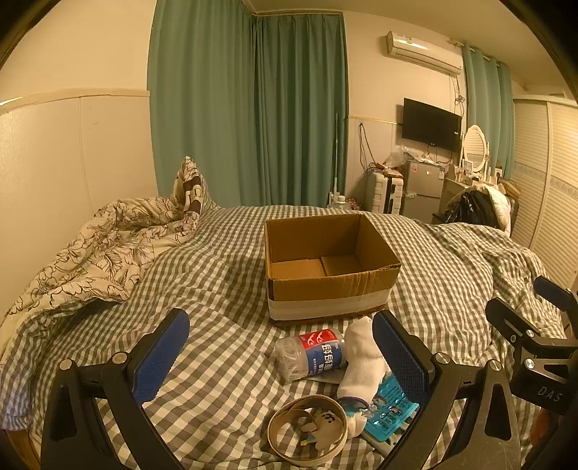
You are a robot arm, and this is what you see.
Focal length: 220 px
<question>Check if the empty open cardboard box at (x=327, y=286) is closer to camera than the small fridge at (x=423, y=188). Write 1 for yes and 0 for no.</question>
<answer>1</answer>
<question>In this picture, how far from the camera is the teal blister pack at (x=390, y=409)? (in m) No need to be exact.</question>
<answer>Approx. 0.20 metres.</answer>
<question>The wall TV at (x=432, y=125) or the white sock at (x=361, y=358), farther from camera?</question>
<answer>The wall TV.</answer>
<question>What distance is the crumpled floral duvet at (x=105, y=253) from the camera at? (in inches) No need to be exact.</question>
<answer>Approx. 17 inches.</answer>
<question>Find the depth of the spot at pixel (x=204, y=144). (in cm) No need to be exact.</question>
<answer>Approx. 113 centimetres.</answer>
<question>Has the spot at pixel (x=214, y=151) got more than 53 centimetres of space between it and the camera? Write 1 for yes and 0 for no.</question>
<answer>1</answer>
